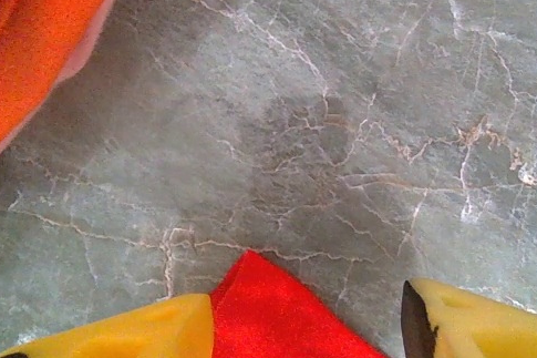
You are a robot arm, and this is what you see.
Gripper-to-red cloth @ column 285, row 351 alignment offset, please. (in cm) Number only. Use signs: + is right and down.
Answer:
[-0.6, +3.2]
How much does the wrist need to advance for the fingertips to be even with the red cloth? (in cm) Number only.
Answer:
1.3
